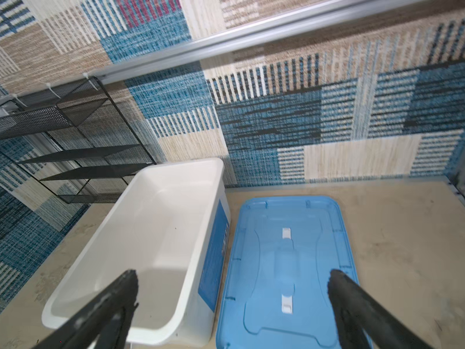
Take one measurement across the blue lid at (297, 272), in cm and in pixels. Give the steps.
Physical span ≈ 25.1 cm
Endpoints: (227, 272), (355, 272)
Span in the image = 355 - 227 = 128 px
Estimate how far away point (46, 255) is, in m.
0.682
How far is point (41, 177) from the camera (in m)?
0.688
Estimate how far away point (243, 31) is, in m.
0.342
